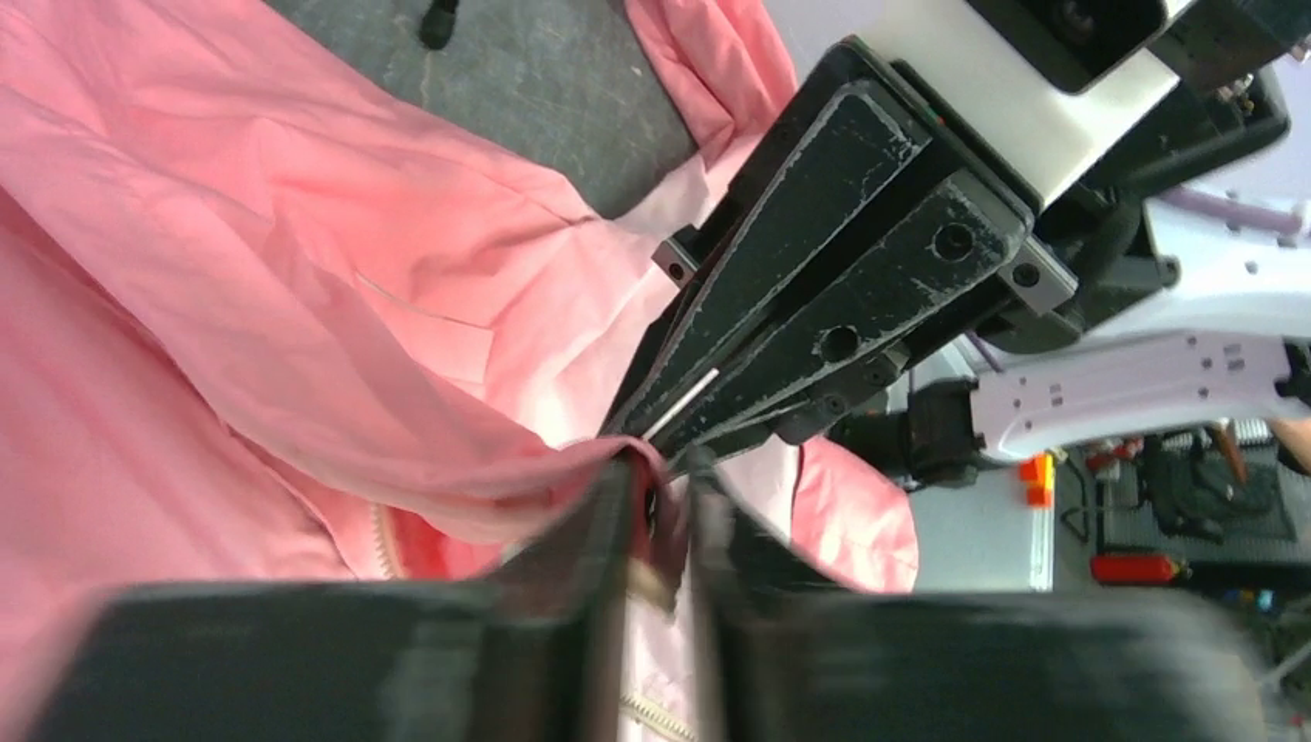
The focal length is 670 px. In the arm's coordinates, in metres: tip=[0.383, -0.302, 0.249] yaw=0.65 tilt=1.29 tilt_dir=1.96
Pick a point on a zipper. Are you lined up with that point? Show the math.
Zipper: at (639, 707)
Where the gripper would land if it went straight down: (351, 524)
Error right in the image: about 0.189 m
Error up in the image: about -0.098 m
Image right, in the arm's axes = (cos(yaw), sin(yaw)) = (cos(0.65), sin(0.65)) = (0.796, 0.605)
Image up, in the arm's axes = (-sin(yaw), cos(yaw)) = (-0.605, 0.796)
Move = error right * image right + error up * image up = 0.189 * (0.796, 0.605) + (-0.098) * (-0.605, 0.796) = (0.210, 0.036) m
Goal = tip + move = (0.383, -0.302) + (0.210, 0.036) = (0.593, -0.266) m
Length of the move = sqrt(0.210^2 + 0.036^2) = 0.213 m
Lined up (within 0.02 m)? 0.213 >= 0.02, so no
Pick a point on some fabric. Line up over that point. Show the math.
Fabric: at (330, 305)
Where the gripper would land if it went straight down: (351, 524)
Error right in the image: about -0.034 m
Error up in the image: about 0.081 m
Image right, in the arm's axes = (cos(yaw), sin(yaw)) = (cos(0.65), sin(0.65)) = (0.796, 0.605)
Image up, in the arm's axes = (-sin(yaw), cos(yaw)) = (-0.605, 0.796)
Move = error right * image right + error up * image up = -0.034 * (0.796, 0.605) + 0.081 * (-0.605, 0.796) = (-0.076, 0.044) m
Goal = tip + move = (0.383, -0.302) + (-0.076, 0.044) = (0.307, -0.258) m
Length of the move = sqrt((-0.076)^2 + 0.044^2) = 0.088 m
Already lined up (within 0.02 m)? 0.088 >= 0.02, so no
